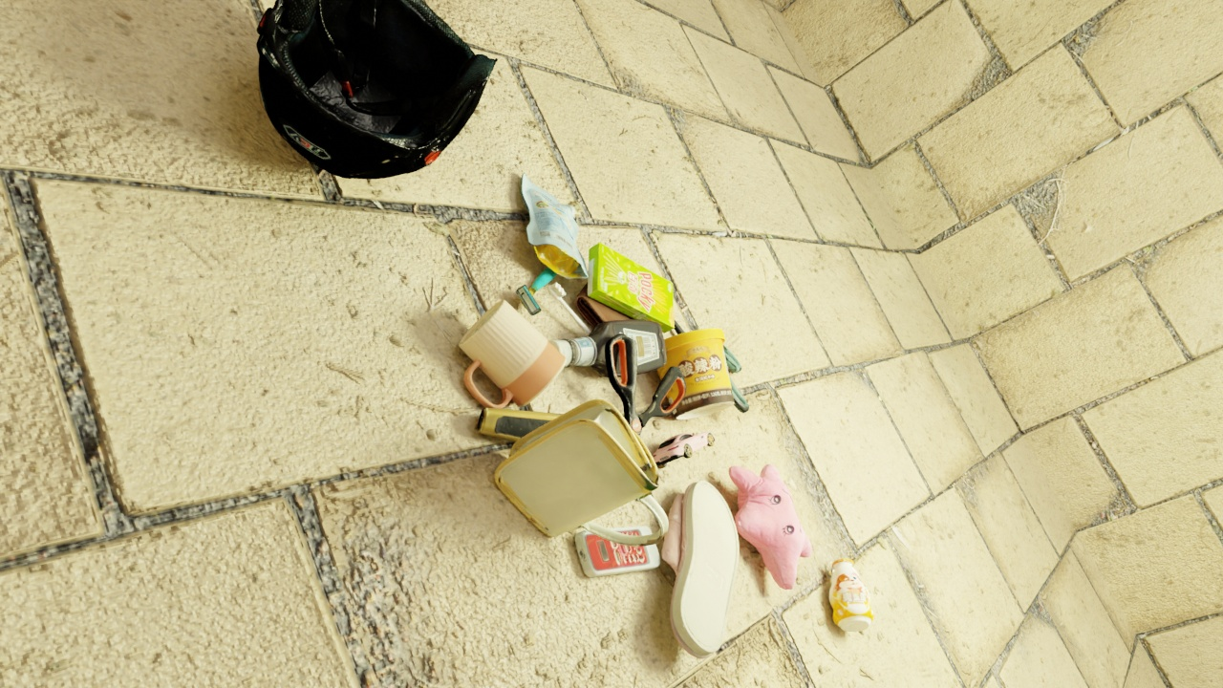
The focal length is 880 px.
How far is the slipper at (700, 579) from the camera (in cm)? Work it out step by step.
Opposite edges: (715, 487), (696, 657)
Real size parallel to the image plane ≈ 22.3 cm
Size in pixels = √((715 − 696)² + (657 − 487)²) = 171 px
Depth = focal length × real size / size in pixels = 880 × 22.3 / 171 = 114.8 cm
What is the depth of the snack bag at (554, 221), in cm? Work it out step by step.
Opposite edges: (523, 175), (586, 277)
Real size parallel to the image plane ≈ 17.7 cm
Size in pixels = √((586 − 523)² + (277 − 175)²) = 120 px
Depth = focal length × real size / size in pixels = 880 × 17.7 / 120 = 129.8 cm
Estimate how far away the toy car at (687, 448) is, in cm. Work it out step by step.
Opposite edges: (654, 458), (713, 436)
Real size parallel to the image plane ≈ 9.1 cm
Size in pixels = √((713 − 654)² + (458 − 436)²) = 63 px
Depth = focal length × real size / size in pixels = 880 × 9.1 / 63 = 127.1 cm
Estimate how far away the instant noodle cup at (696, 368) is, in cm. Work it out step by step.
Opposite edges: (696, 329), (696, 418)
Real size parallel to the image plane ≈ 13.3 cm
Size in pixels = 418 − 329 = 89 px
Depth = focal length × real size / size in pixels = 880 × 13.3 / 89 = 131.5 cm
